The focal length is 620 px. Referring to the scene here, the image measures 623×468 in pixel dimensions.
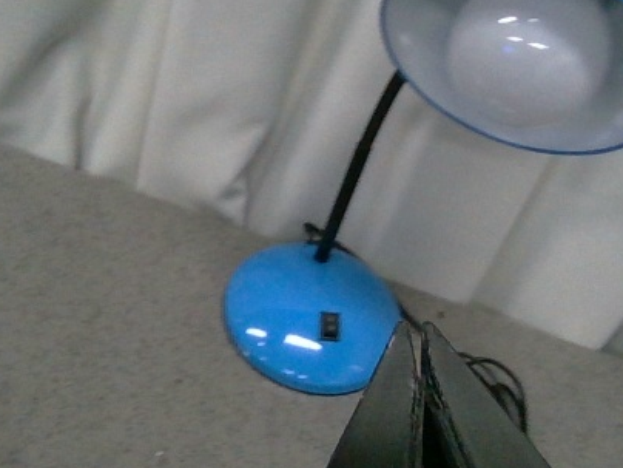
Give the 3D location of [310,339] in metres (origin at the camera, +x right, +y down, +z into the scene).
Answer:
(0.000, 0.074, 0.440)

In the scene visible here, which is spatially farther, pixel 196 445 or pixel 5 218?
pixel 5 218

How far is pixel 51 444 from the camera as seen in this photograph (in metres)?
0.367

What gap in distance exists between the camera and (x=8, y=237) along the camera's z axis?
0.472 metres

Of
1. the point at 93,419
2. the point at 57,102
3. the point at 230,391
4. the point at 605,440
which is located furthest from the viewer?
the point at 57,102

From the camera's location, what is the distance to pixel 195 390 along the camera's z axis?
41.6cm

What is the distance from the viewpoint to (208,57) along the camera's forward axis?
435mm

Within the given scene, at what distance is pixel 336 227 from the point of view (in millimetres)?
465

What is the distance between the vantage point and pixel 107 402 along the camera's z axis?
39.4 cm

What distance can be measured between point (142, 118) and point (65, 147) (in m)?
0.085

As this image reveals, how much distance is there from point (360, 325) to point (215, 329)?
0.106m

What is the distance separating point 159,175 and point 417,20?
13.07 inches

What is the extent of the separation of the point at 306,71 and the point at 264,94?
0.117 ft

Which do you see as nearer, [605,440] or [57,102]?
[605,440]

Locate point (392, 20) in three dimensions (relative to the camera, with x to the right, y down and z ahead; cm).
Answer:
(3.3, -8.6, 24.3)

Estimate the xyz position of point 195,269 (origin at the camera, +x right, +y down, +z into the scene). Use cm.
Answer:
(-9.1, 2.8, 49.5)

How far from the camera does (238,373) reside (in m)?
0.434

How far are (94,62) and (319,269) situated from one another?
25.5 centimetres

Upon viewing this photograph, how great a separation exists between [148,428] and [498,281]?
12.45 inches

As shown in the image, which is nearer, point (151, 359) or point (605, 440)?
point (151, 359)

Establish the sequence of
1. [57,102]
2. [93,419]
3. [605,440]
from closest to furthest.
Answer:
[93,419] < [605,440] < [57,102]

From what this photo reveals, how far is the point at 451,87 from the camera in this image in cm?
26.8

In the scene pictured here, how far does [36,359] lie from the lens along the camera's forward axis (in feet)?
1.324
